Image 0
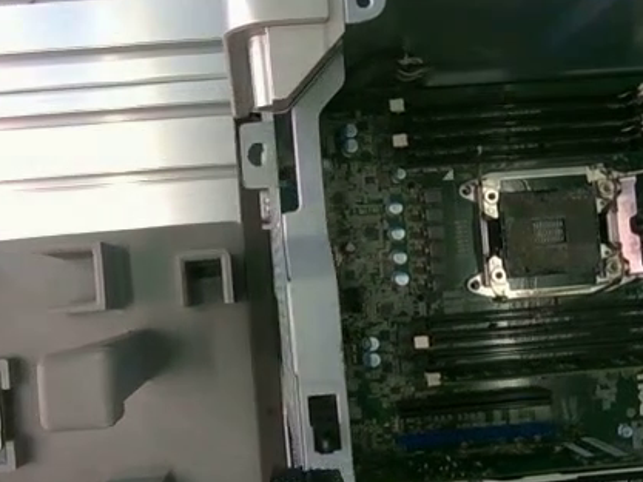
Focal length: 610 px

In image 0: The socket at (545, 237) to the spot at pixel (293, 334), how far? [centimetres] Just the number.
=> 22
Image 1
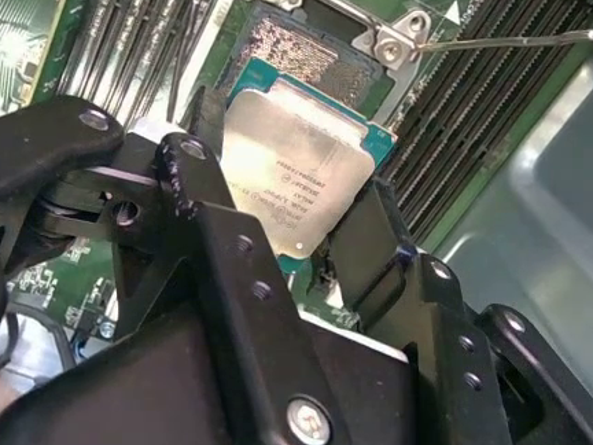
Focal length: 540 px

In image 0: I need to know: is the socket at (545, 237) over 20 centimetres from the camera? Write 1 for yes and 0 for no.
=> 1
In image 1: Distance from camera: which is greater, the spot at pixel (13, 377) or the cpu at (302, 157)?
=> spot at pixel (13, 377)
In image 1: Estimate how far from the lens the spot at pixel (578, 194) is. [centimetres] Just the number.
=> 19
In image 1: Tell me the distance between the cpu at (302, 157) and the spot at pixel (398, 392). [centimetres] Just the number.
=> 7
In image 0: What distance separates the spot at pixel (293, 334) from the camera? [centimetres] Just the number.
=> 21
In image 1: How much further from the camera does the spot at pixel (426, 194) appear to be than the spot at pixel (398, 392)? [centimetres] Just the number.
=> 14
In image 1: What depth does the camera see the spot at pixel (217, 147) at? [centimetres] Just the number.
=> 12
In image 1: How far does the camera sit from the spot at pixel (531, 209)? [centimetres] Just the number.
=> 21
